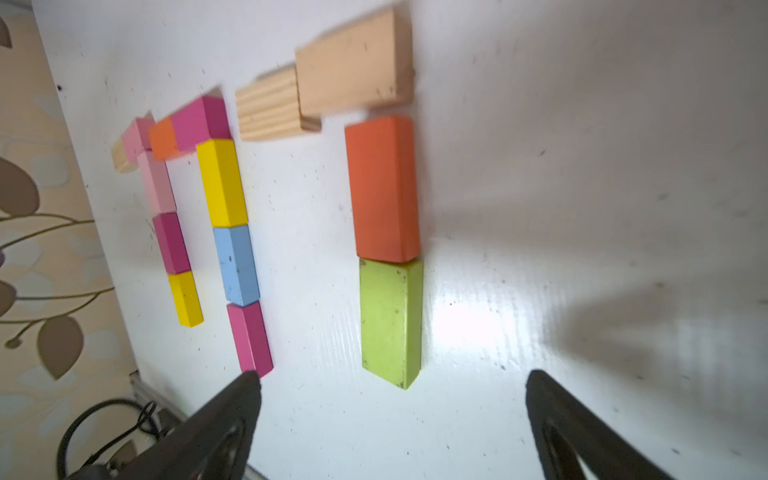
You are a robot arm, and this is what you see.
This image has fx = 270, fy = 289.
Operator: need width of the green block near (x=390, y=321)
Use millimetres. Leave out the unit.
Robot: 33
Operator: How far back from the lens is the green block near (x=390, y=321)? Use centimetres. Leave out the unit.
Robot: 13.4
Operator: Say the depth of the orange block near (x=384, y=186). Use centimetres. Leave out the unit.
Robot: 12.1
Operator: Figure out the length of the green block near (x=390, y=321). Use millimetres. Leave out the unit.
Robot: 61
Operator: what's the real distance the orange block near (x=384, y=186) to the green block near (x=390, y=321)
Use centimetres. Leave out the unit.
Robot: 6.2
